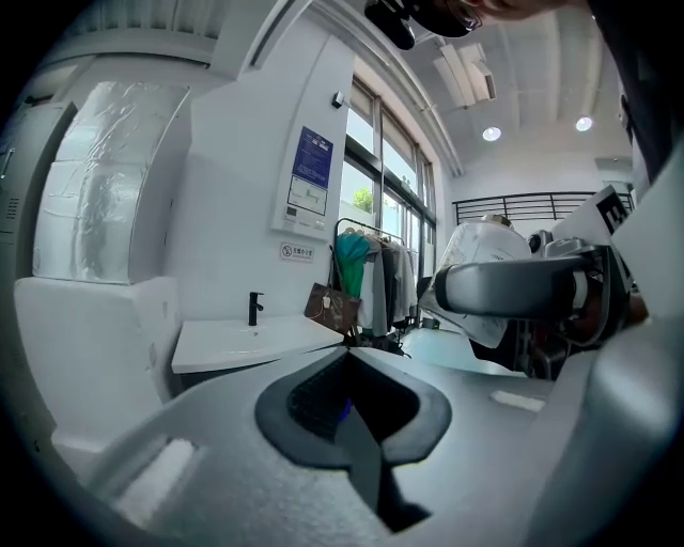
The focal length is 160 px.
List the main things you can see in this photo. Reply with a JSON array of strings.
["white sink", "black faucet", "clothes rack with clothes", "brown bag", "silver foil-wrapped box", "white box", "wall signs", "windows", "ceiling lights", "black railing", "gripper"]
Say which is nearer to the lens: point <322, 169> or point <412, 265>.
It looks like point <322, 169> is nearer.
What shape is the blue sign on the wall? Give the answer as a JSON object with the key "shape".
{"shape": "rectangular"}
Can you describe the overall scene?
This is a wide fisheye view of a bright, white-walled room, with parts of a grey device close to the camera. A white sink with a black faucet stands against the wall, with stacked white and silver boxes to its left. Further back, clothes hang on a rack beside tall windows.
